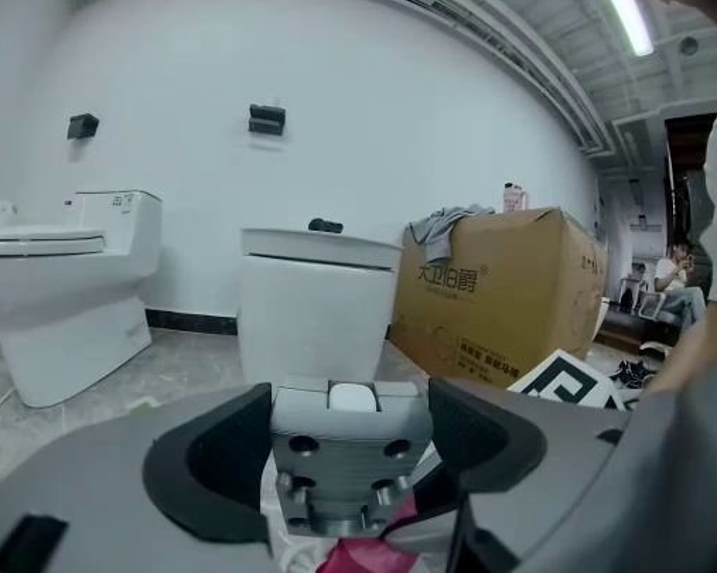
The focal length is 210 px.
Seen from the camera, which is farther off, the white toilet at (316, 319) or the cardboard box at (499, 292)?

The cardboard box.

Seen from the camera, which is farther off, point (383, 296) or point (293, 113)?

Point (293, 113).

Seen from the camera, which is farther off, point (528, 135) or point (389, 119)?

Point (528, 135).

